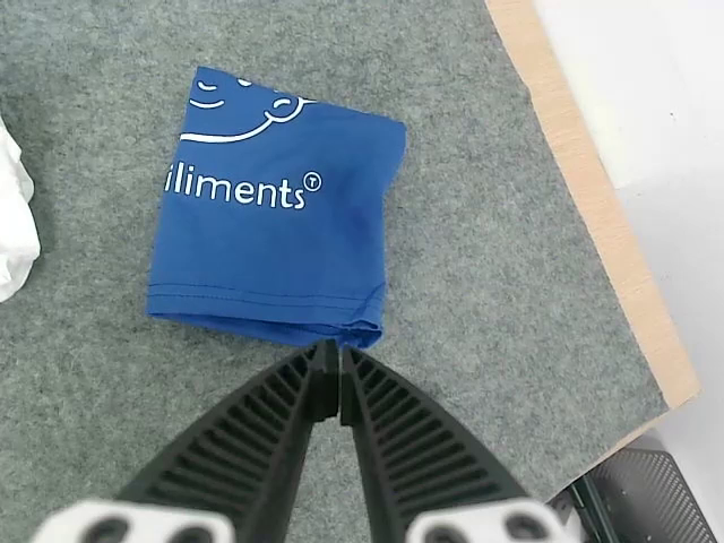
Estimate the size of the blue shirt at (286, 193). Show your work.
True span ≈ 15.6 cm
Edges: (256, 337), (307, 98)
Span in the image = √((307 - 256)² + (337 - 98)²) = 244 px
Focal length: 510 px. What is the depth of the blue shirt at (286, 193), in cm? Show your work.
Depth = focal length × true span / span in the image = 510 × 15.6 / 244 = 32.6 cm
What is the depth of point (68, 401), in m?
0.28
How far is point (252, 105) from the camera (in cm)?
32.1
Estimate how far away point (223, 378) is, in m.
0.30
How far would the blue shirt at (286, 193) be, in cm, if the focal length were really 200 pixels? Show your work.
Depth = focal length × true span / span in the image = 200 × 15.6 / 244 = 12.8 cm
